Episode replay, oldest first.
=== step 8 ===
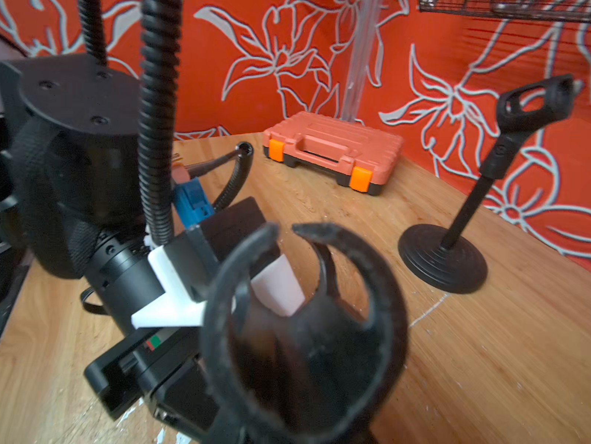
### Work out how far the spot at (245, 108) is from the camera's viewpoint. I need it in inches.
26.3

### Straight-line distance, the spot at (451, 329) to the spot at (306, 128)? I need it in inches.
17.2

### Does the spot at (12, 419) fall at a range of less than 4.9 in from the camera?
No

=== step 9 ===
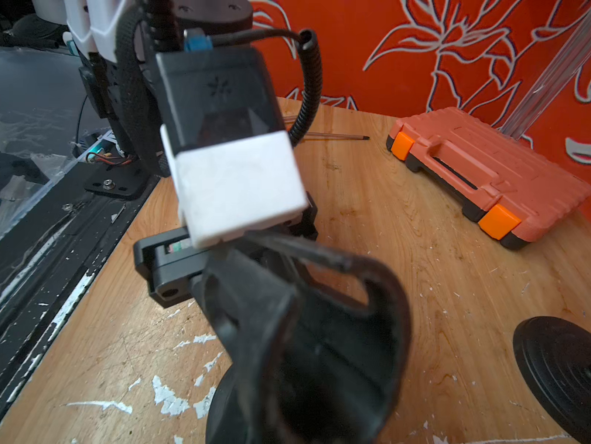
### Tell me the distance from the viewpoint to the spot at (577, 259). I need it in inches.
14.9

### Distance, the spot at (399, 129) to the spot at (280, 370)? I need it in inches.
18.5

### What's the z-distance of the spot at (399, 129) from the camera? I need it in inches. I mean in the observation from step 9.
17.9

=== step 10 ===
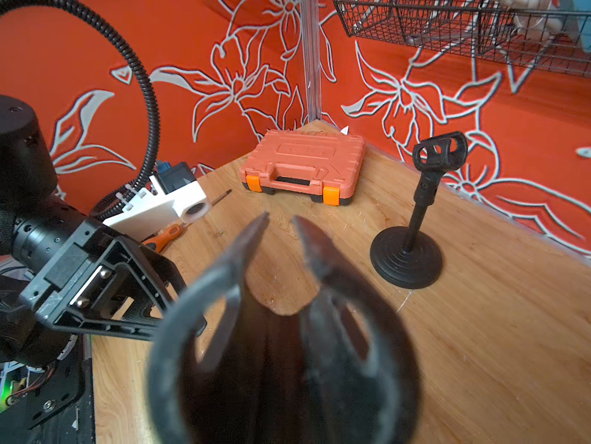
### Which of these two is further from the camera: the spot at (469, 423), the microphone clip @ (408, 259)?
microphone clip @ (408, 259)

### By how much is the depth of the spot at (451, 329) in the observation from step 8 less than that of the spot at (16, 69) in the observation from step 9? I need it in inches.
8.1

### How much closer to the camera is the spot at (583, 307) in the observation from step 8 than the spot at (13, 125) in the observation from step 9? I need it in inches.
2.2

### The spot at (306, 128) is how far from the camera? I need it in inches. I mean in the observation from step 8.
21.8

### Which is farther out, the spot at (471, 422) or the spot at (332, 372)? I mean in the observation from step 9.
spot at (471, 422)

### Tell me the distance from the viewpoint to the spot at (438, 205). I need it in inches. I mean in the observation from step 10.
20.2

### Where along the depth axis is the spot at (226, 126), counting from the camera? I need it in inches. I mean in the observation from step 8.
26.6

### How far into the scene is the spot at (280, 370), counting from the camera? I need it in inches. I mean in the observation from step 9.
3.0

